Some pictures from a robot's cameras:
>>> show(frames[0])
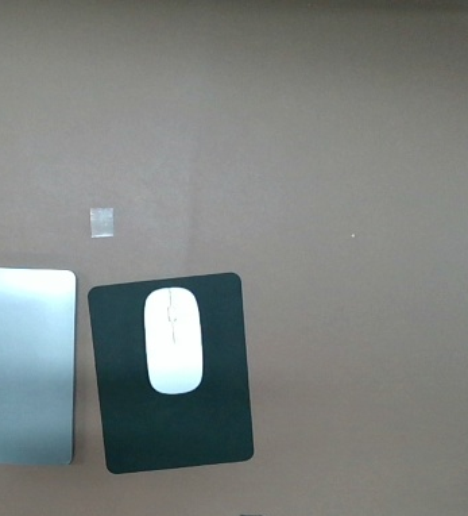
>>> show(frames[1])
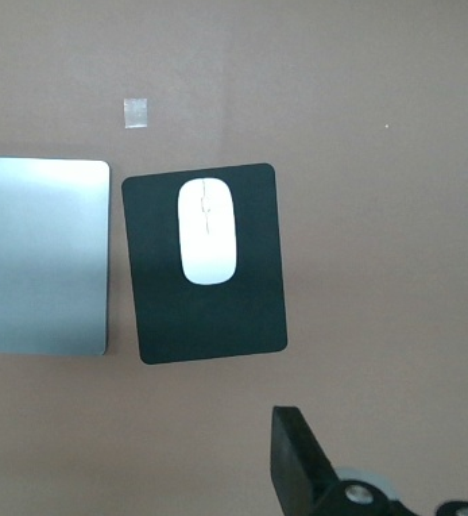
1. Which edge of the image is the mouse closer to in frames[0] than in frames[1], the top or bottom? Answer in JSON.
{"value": "bottom"}
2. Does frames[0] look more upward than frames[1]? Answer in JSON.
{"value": "yes"}
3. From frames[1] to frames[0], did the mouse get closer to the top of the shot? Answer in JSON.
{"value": "no"}
